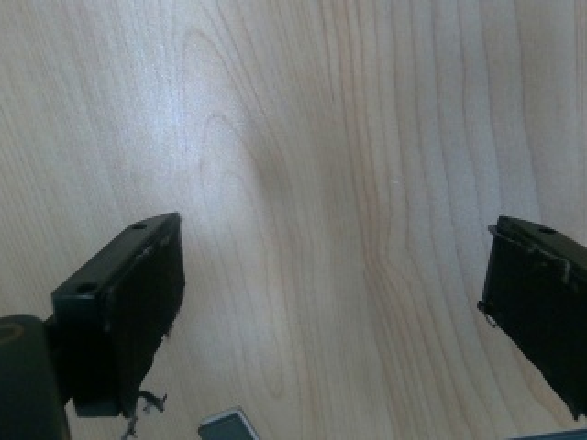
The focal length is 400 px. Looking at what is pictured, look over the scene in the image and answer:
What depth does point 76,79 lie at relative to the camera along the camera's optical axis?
0.476 ft

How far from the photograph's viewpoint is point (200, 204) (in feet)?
0.515

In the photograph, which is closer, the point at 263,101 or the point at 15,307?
the point at 263,101

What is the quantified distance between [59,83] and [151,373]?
126 millimetres

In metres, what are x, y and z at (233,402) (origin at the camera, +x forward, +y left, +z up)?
(0.182, 0.027, -0.084)

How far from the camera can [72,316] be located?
6.3 cm

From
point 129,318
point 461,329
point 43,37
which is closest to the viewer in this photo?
point 129,318

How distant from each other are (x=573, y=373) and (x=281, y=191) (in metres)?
0.106

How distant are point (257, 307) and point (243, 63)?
0.097 m

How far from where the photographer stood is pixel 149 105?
0.147m

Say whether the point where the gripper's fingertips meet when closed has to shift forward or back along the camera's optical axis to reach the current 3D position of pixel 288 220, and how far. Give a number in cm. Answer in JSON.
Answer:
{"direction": "forward", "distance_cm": 4.5}

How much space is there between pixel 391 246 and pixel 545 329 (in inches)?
3.15

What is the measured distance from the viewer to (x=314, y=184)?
0.504 feet

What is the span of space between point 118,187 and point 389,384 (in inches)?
5.62

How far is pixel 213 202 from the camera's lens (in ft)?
0.513

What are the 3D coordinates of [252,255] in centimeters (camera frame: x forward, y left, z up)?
(16.2, 1.7, -1.5)

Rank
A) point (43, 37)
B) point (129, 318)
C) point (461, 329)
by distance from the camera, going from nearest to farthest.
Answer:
point (129, 318) < point (43, 37) < point (461, 329)

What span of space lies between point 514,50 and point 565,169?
0.049 meters

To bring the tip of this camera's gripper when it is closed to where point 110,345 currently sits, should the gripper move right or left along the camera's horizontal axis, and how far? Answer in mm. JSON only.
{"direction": "left", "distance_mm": 39}

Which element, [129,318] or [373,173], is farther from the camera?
[373,173]

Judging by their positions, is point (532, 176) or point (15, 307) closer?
point (532, 176)

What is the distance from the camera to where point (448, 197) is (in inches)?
6.05

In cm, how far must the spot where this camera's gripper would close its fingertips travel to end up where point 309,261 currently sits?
5.1

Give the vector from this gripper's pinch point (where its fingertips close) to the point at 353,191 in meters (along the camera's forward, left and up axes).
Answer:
(0.042, -0.014, 0.017)

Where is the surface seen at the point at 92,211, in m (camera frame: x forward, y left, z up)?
(0.159, 0.080, 0.003)

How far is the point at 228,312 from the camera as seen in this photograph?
6.68 inches

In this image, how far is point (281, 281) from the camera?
0.165 metres
